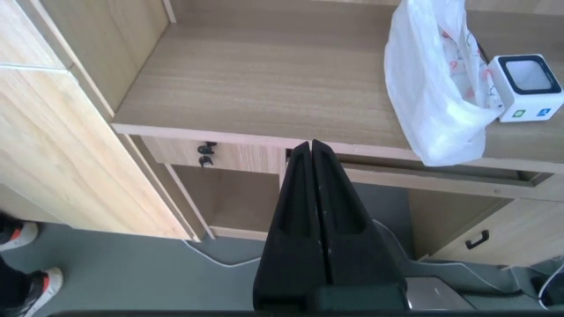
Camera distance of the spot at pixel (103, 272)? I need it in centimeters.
106.4 centimeters
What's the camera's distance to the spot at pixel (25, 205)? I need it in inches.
39.7 inches
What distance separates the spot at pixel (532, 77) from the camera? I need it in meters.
0.498 meters
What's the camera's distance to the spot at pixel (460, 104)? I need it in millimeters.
372 millimeters
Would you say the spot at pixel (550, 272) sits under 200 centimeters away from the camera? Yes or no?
yes
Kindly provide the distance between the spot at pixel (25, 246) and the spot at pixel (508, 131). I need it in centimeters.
158.1 centimeters
